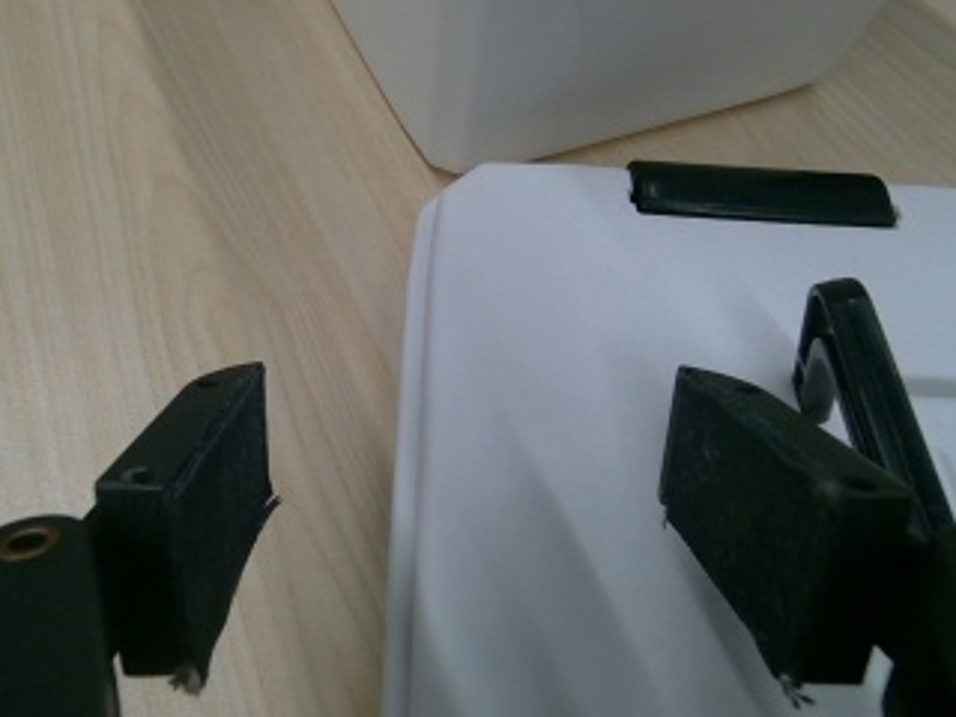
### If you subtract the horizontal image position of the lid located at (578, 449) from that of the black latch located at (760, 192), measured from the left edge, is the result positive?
yes

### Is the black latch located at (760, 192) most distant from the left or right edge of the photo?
left

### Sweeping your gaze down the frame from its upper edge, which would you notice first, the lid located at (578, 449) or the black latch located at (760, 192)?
the black latch

